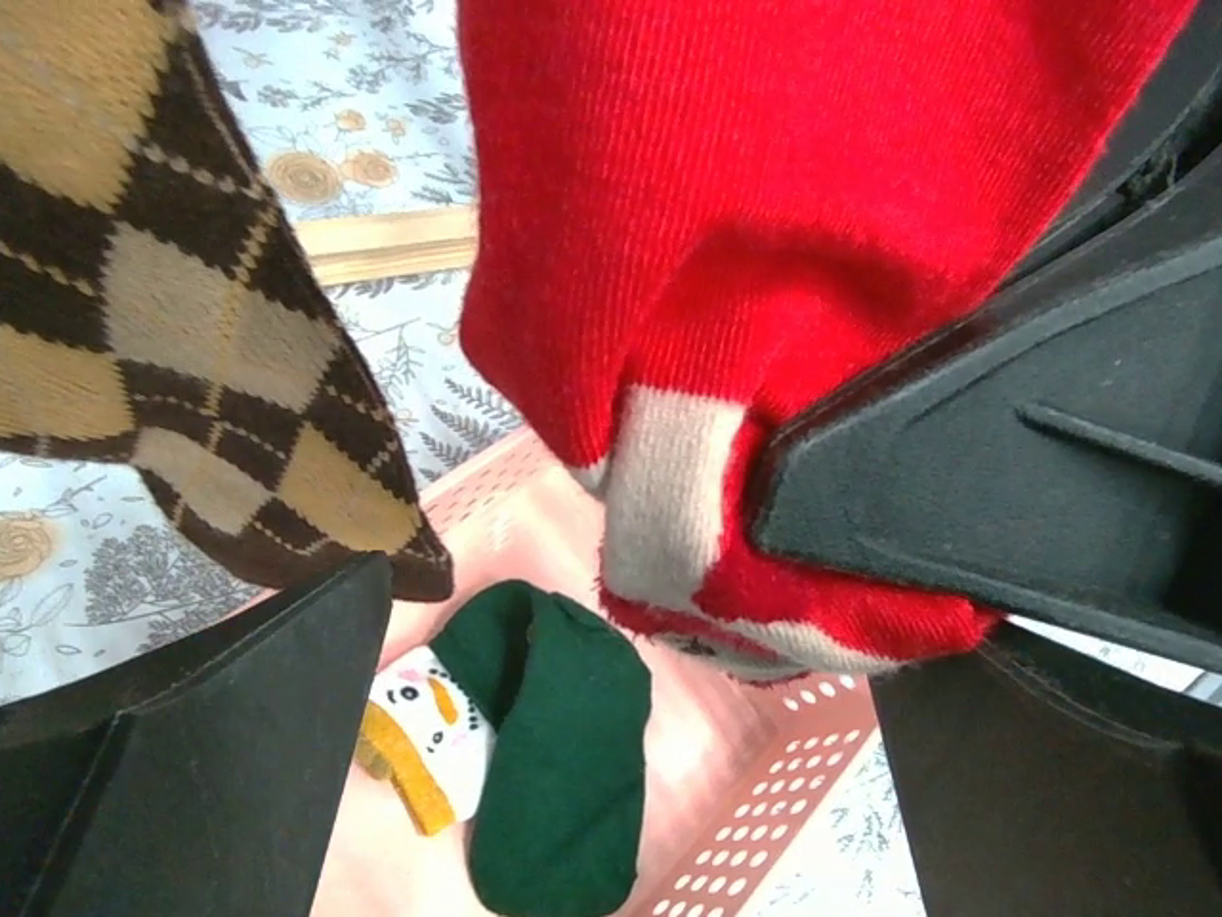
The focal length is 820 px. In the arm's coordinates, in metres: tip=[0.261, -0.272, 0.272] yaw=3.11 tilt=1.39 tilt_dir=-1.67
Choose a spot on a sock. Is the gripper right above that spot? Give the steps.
Sock: pixel (791, 199)
Spot straight below the gripper: (624, 570)
Error right in the image: about -0.018 m, ignoring height (the point only appears right of the landing spot because of the viewpoint)
Error up in the image: about 0.002 m
Image right, in the arm's axes = (cos(yaw), sin(yaw)) = (cos(3.11), sin(3.11)) = (-1.000, 0.032)
Image up, in the arm's axes = (-sin(yaw), cos(yaw)) = (-0.032, -1.000)
Move = error right * image right + error up * image up = -0.018 * (-1.000, 0.032) + 0.002 * (-0.032, -1.000) = (0.018, -0.003) m
Goal = tip + move = (0.261, -0.272) + (0.018, -0.003) = (0.279, -0.275) m
Length of the move = sqrt(0.018^2 + (-0.003)^2) = 0.018 m
Lined up (within 0.02 m)? 0.018 < 0.02, so yes
